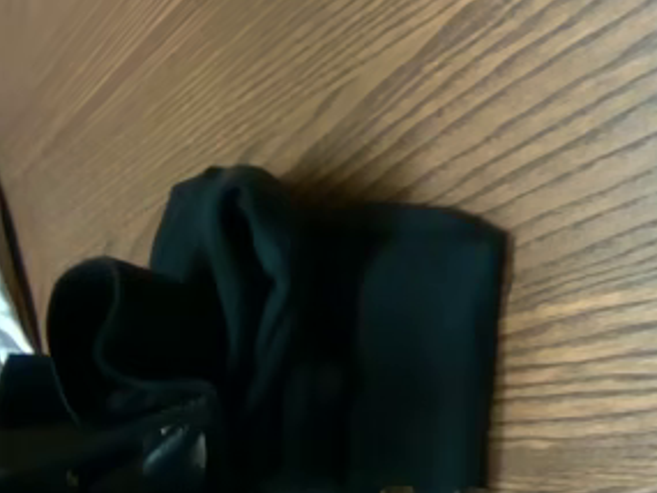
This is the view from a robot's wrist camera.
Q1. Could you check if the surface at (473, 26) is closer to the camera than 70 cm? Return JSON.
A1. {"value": true}

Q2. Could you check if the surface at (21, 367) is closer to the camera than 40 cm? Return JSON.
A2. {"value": true}

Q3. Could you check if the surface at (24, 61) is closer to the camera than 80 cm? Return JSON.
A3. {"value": true}

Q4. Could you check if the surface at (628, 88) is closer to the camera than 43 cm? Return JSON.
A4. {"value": true}

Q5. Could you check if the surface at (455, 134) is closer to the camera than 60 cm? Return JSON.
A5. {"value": true}

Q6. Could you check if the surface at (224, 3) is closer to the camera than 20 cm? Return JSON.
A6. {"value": false}

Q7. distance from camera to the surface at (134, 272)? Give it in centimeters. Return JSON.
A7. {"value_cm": 30.6}

